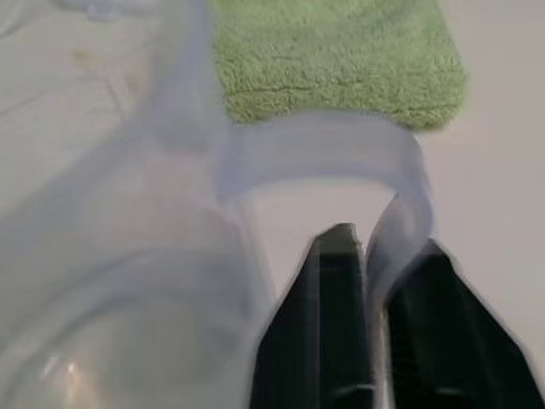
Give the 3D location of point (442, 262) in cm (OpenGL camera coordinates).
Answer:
(2.5, -0.9, -7.4)

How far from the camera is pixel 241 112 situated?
0.21 m

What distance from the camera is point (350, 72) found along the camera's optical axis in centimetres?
21.2

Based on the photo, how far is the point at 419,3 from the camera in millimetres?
245

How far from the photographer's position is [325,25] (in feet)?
0.76

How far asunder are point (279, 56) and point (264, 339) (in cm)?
16.9

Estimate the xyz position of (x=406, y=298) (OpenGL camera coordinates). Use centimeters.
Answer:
(1.8, -1.3, -7.0)

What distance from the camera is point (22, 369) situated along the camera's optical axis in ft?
0.54

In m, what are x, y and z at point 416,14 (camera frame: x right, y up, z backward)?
(0.068, 0.089, -0.240)

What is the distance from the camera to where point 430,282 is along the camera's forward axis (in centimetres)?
7.1

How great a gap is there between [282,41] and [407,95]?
6.0cm

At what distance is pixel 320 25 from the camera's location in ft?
0.76

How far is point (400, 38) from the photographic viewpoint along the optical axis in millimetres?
229

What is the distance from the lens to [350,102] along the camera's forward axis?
210 millimetres
